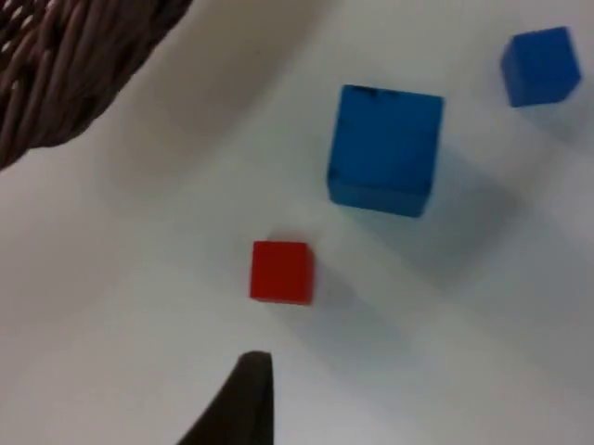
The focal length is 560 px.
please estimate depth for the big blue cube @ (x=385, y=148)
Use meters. 0.271 meters
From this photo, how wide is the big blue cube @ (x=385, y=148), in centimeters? 5.0 centimeters
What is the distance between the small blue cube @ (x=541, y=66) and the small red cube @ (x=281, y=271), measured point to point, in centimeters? 17.0 centimeters
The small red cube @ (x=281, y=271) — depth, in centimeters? 28.4 centimeters
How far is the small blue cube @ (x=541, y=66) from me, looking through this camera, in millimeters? 293 millimeters
